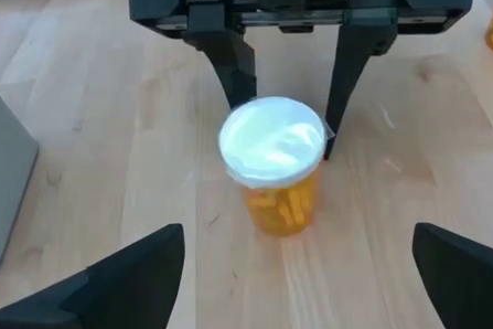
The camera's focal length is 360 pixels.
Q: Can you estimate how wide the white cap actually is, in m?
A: 0.045 m
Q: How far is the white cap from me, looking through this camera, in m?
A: 0.154 m
